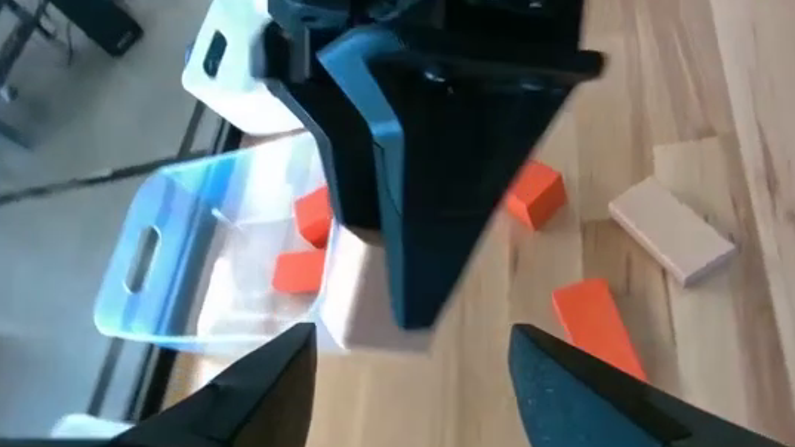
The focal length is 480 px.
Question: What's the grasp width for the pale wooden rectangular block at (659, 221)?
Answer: It measures about 0.032 meters.

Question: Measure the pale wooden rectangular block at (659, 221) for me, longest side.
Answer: My estimate is 0.061 meters.

